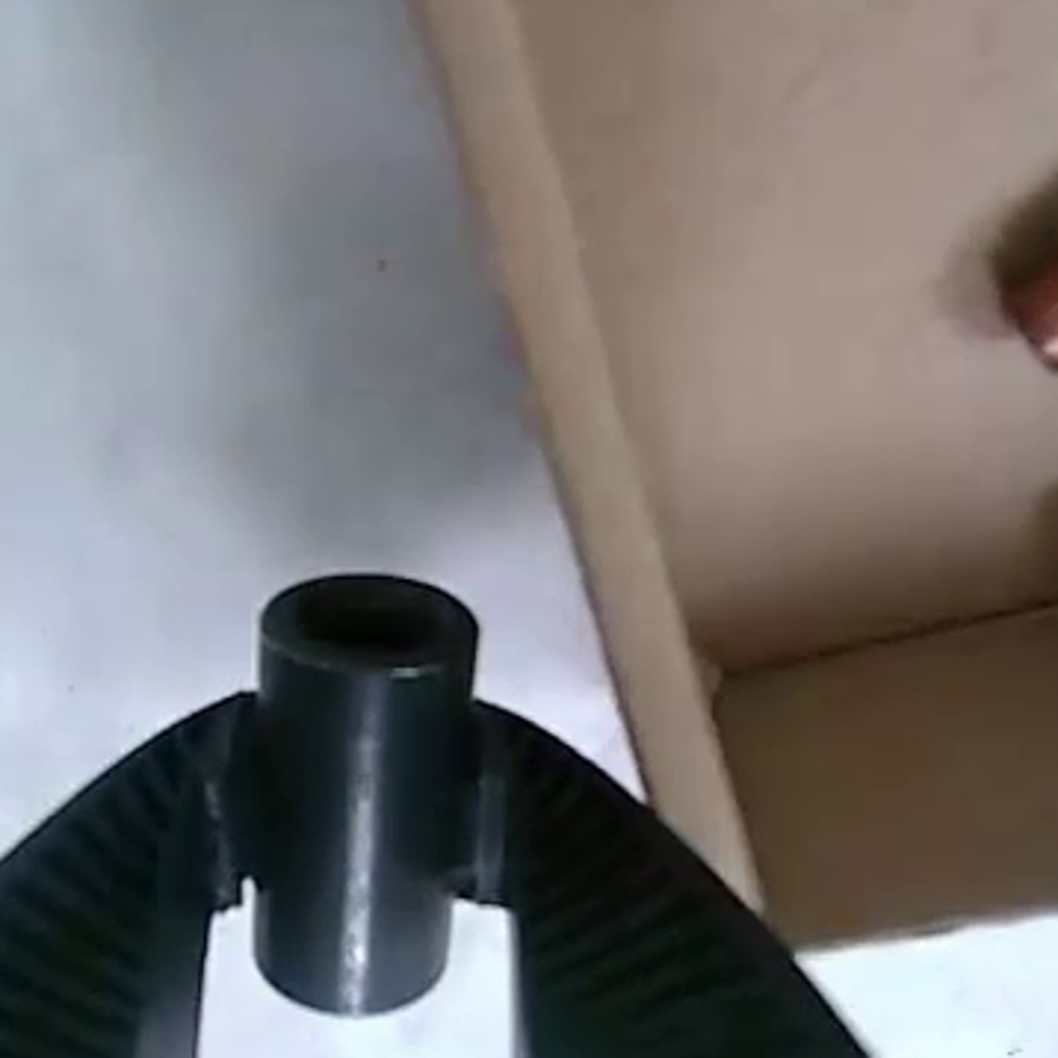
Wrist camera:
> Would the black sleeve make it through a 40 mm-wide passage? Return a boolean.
True
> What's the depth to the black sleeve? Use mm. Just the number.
116
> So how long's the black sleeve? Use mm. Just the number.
41
